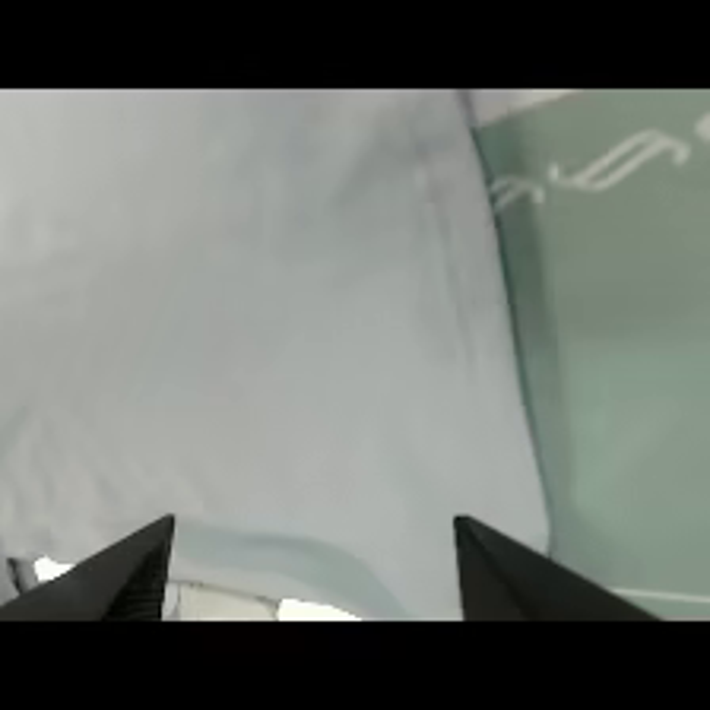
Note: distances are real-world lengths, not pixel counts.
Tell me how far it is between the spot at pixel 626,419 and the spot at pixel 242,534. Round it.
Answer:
0.19 m.
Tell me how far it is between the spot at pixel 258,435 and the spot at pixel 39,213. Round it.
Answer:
0.16 m.
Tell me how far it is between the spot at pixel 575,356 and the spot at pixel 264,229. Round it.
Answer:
0.12 m.
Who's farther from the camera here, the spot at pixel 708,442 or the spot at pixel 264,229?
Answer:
The spot at pixel 264,229.
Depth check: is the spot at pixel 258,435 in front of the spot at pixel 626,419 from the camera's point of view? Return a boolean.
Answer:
False
